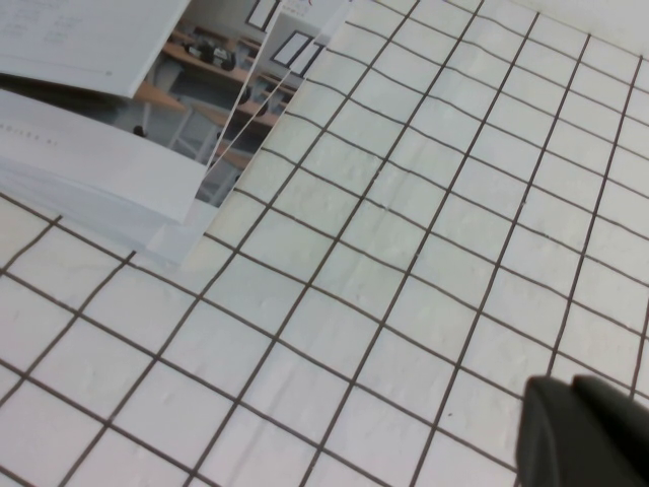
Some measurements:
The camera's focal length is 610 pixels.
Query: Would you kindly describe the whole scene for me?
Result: A white surface with a dark grid pattern fills most of the view. Some printed pages lie in the upper left, one of them showing a picture of a room with desks. Part of a dark gripper is visible in the lower right corner.
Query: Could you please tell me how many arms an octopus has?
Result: An octopus has eight arms.
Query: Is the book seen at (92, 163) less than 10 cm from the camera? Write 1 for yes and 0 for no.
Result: 0
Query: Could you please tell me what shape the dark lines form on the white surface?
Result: The dark lines cross to form a grid of squares.
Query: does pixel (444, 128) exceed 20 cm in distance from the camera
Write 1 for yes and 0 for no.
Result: 1
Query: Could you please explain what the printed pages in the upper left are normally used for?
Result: They are normally used for reading and for looking at printed pictures and information.
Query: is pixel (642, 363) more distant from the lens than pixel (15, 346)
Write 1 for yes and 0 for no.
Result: 1
